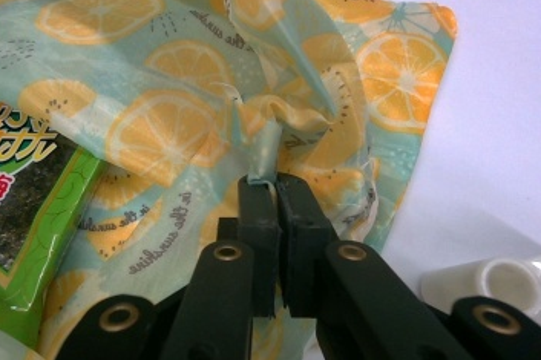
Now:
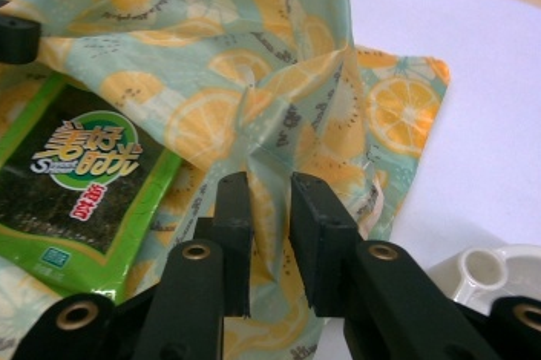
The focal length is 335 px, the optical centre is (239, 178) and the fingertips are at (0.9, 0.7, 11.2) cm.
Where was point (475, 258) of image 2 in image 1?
[501, 272]
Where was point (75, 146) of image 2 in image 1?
out of view
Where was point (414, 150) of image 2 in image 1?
[415, 126]
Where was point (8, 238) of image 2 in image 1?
out of view
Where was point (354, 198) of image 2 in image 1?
[347, 206]
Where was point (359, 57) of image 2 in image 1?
[344, 8]
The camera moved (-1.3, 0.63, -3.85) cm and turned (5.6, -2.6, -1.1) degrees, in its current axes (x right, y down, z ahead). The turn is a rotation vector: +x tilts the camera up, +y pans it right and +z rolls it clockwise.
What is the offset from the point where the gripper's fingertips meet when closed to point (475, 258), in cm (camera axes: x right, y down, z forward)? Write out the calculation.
In image 1: (501, 272)
Lens distortion: small
With the camera's turn undone = (501, 272) rotated by (-5.6, 2.6, 1.1) degrees = (534, 319)
Disparity in y = 319 - 258 = 61 px
Pixels from centre = 319 - 178 = 141 px
Depth = (focal length * move down - pixels from centre * move ahead) / disparity = (335 * 0.63 - 141 * (-3.85)) / 61 = (211.05 - (-542.85)) / 61 = 753.9 / 61 = 12.4 cm
Right of the camera ≈ 8.9 cm
Down from the camera ≈ 3.0 cm
From the fingertips = (right, down, depth) - fingertips = (8.9, 3.0, 12.4) - (0.9, 0.7, 11.2) = (8.0, 2.3, 1.2) cm
Is that point where the fingertips would close? no
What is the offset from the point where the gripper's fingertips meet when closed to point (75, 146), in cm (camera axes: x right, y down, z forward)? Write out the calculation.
In image 1: out of view, so can't triangulate
Estimated depth ≈ 18.2 cm
Right of the camera = (x - centre x) * depth / focal length = (75 - 239) * 18.2 / 335 = -8.9 cm
Down from the camera = (y - centre y) * depth / focal length = (146 - 178) * 18.2 / 335 = -1.7 cm
From the fingertips = (right, down, depth) - fingertips = (-8.9, -1.7, 18.2) - (0.9, 0.7, 11.2) = (-9.8, -2.4, 7.0) cm
Is that point where the fingertips would close? no
